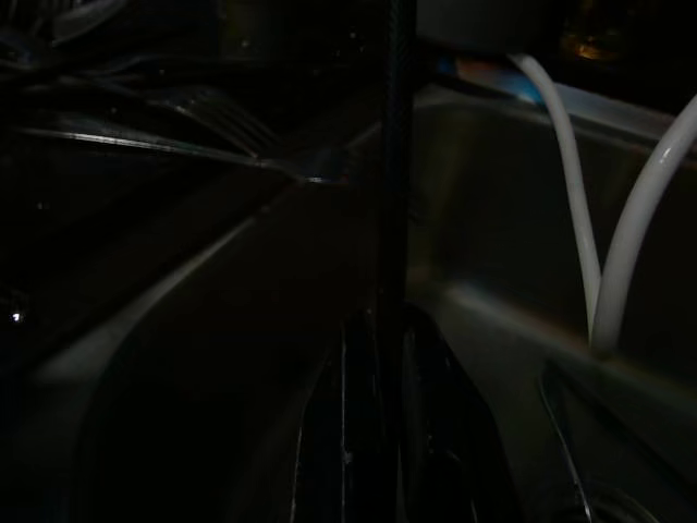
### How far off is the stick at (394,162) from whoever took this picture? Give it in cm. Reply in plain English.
Seen from the camera, the stick at (394,162) lies at a depth of 8.1 cm.

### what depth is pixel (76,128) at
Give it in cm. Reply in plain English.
From the viewpoint of this photo, pixel (76,128) is 17.1 cm away.

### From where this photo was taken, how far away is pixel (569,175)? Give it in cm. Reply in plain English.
Pixel (569,175) sits 30.0 cm from the camera.

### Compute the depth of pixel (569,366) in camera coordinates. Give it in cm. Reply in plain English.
The distance from the camera to pixel (569,366) is 38.3 cm.

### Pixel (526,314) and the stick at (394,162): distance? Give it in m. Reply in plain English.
From pixel (526,314) to the stick at (394,162) it is 0.352 m.

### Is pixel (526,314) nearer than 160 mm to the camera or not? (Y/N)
N

